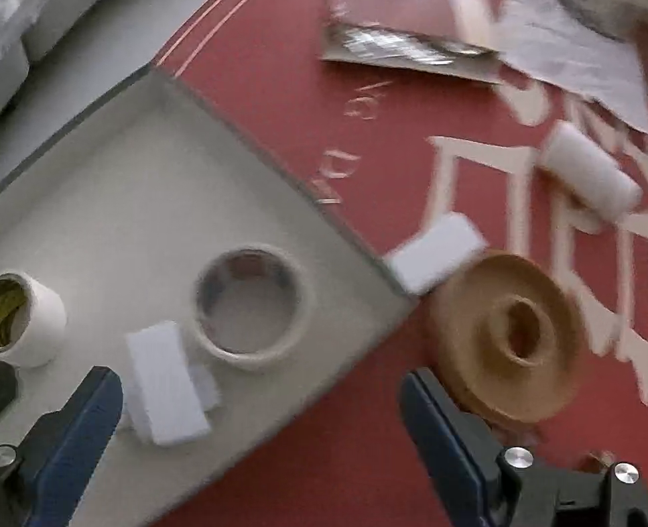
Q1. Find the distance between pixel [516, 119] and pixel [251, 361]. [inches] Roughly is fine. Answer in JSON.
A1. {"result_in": 9}

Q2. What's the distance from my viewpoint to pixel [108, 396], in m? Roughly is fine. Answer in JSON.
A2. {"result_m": 0.10}

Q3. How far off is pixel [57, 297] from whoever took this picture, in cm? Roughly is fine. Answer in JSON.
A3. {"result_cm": 19}

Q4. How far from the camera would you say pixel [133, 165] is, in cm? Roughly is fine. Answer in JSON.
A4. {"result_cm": 23}

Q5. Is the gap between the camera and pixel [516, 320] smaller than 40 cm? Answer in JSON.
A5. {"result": true}

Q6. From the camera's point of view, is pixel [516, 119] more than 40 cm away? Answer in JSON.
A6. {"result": false}

